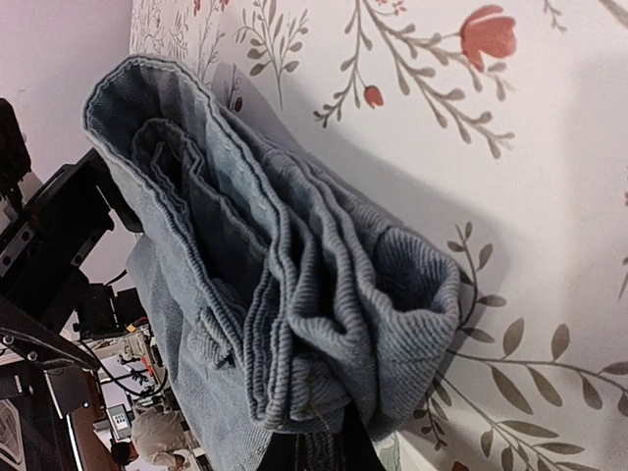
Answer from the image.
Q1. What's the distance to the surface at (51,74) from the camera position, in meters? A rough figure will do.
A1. 0.40 meters

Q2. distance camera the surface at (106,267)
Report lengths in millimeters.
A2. 655 millimeters

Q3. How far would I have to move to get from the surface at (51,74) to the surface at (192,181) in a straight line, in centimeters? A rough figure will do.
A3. 56 centimeters

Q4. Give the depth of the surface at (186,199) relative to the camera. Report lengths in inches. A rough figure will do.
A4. 4 inches

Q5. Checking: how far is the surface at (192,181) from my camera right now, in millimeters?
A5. 108 millimeters

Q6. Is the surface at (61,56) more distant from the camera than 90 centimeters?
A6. no

